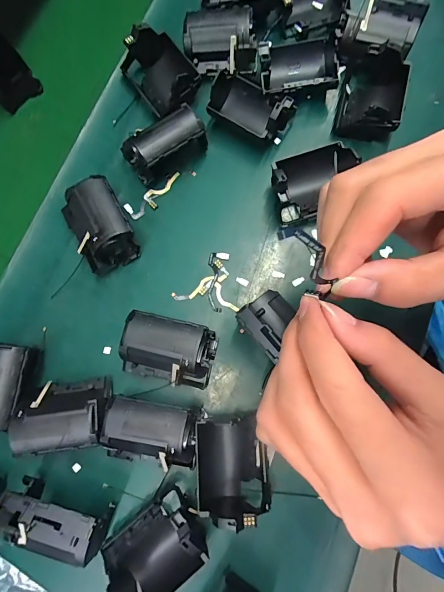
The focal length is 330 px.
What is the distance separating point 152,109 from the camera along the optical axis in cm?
32.2

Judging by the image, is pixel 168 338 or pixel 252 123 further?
pixel 252 123

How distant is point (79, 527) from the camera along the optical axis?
0.218 meters

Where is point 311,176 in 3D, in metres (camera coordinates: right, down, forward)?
(0.081, -0.108, 0.298)

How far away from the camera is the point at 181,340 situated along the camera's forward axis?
0.247 metres

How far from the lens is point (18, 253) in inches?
11.60

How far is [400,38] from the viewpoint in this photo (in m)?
0.295

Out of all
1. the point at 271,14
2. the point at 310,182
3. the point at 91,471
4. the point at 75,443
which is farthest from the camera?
the point at 271,14

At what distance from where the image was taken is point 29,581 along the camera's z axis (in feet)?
0.829

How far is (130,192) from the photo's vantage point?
12.42 inches

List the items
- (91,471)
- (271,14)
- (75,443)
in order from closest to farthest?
(75,443) → (91,471) → (271,14)

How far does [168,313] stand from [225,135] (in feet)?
0.598

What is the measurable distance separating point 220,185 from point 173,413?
0.686ft

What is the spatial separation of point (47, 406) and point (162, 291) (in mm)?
127

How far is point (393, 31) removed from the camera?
29.5 cm

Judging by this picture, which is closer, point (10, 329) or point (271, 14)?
point (10, 329)

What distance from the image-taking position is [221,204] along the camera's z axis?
312 millimetres

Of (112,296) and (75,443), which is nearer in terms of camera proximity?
(75,443)

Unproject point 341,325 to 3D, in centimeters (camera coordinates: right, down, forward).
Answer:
(5.1, 1.3, 14.0)

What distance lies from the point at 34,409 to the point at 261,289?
20.2 cm

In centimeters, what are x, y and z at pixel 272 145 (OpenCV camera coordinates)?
(4.9, -14.6, 32.1)

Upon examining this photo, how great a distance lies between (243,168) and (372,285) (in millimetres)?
217

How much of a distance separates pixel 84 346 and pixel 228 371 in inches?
5.02
